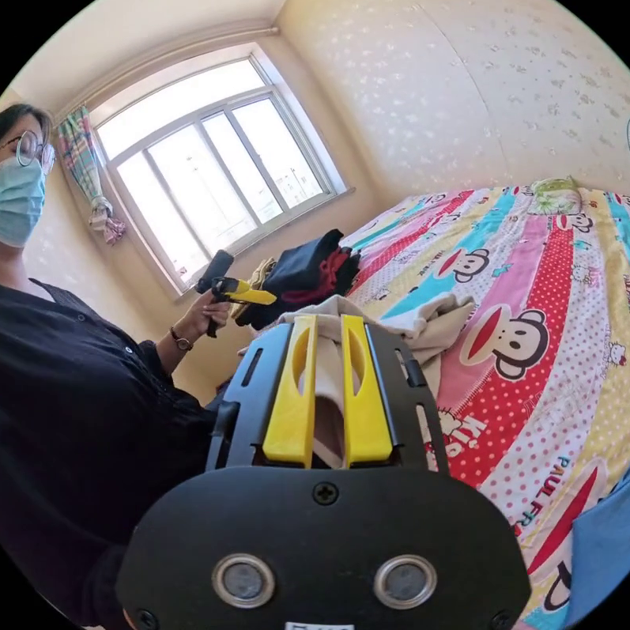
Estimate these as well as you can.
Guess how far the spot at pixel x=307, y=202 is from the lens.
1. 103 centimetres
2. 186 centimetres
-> 2. 186 centimetres
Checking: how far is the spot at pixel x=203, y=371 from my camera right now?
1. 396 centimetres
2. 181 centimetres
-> 2. 181 centimetres
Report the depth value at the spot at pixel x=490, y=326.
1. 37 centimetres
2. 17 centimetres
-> 1. 37 centimetres
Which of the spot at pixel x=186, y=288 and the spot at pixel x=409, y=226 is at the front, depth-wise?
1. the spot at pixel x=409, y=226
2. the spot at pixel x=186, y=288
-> 1. the spot at pixel x=409, y=226
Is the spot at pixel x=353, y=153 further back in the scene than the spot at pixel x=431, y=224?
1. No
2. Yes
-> 2. Yes
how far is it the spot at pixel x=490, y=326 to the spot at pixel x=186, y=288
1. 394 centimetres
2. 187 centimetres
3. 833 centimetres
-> 2. 187 centimetres
